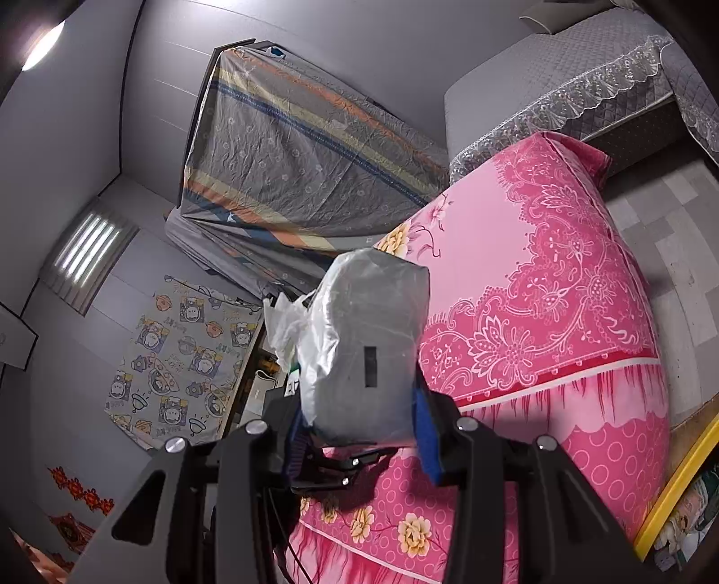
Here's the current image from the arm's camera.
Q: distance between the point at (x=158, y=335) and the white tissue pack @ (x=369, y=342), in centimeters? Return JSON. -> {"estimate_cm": 266}
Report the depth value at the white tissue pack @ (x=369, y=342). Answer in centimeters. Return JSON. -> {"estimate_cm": 11}
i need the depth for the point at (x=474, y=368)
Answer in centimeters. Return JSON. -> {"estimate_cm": 28}
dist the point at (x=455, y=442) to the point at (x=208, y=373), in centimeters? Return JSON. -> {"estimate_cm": 259}
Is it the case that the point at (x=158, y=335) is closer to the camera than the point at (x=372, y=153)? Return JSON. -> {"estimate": false}
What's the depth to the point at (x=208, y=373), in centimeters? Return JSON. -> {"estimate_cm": 218}
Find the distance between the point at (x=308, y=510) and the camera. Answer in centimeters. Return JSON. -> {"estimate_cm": 38}
